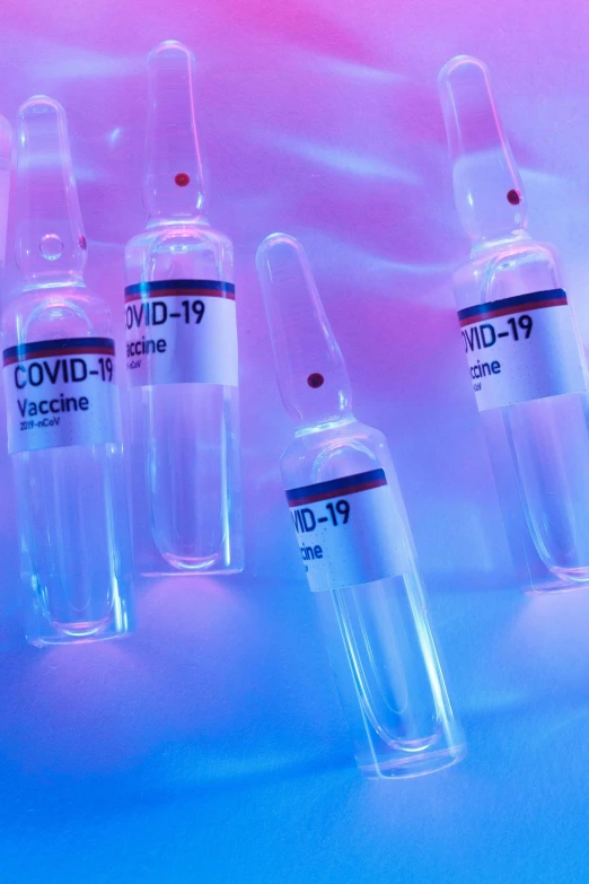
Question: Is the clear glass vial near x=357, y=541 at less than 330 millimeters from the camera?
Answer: yes

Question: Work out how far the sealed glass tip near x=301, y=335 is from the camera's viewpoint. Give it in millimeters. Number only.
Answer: 165

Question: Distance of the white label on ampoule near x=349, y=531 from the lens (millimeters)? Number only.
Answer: 160

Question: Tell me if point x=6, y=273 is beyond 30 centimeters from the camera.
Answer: no

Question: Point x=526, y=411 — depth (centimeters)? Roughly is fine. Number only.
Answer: 17

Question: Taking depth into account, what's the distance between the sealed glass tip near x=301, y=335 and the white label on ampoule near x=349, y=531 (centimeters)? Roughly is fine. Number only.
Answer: 2

